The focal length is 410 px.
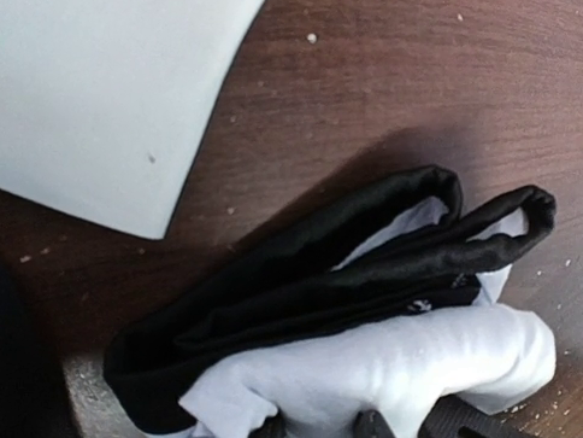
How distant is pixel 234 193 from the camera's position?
0.093 meters

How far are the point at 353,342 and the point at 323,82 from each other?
6.1 centimetres

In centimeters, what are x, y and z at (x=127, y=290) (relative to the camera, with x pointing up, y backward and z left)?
(-1.6, -8.8, 3.8)

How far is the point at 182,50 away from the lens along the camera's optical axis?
0.231 ft

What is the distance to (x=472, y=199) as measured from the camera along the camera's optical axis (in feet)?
0.409

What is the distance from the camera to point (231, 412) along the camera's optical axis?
0.252ft

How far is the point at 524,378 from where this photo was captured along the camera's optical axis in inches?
3.84

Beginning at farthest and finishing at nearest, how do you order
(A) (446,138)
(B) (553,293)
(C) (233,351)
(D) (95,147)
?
(B) (553,293)
(A) (446,138)
(C) (233,351)
(D) (95,147)

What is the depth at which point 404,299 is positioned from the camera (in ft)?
0.337

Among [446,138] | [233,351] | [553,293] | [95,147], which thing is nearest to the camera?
[95,147]

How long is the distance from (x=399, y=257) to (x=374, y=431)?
0.144 ft

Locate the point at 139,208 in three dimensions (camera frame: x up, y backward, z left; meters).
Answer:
(0.002, -0.077, 0.030)

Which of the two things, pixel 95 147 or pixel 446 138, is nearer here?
pixel 95 147

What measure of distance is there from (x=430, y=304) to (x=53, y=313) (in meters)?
0.096

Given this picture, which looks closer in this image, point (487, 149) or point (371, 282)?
point (371, 282)

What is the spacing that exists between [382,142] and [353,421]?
70mm

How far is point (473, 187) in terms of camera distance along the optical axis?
0.123m

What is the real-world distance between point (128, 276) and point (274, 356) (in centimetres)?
3.8

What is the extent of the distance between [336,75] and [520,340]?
8.5 centimetres

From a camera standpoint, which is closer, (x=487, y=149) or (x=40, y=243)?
(x=40, y=243)

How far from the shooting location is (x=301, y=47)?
0.292 ft

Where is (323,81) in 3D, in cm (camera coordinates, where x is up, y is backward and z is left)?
(3.3, -9.3, -0.7)

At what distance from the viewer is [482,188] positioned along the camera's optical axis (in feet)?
0.412
